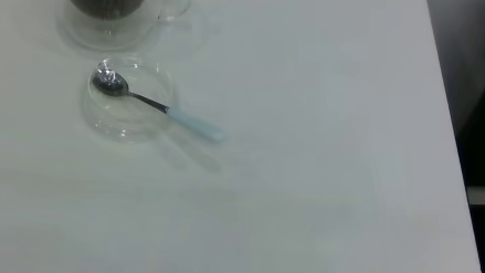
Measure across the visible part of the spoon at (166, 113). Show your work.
Real size: about 12.7 cm
Edge pixels: (94, 74), (219, 142)
Apparent size = sqrt((219 - 94)^2 + (142 - 74)^2) = 142 px
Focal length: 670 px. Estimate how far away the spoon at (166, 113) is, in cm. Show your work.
Distance = focal length * real size / apparent size = 670 * 12.7 / 142 = 59.9 cm
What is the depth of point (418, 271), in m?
0.520
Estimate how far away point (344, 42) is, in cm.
64.3
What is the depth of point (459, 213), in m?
0.551
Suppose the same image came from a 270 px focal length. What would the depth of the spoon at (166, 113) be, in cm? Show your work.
Distance = focal length * real size / apparent size = 270 * 12.7 / 142 = 24.1 cm
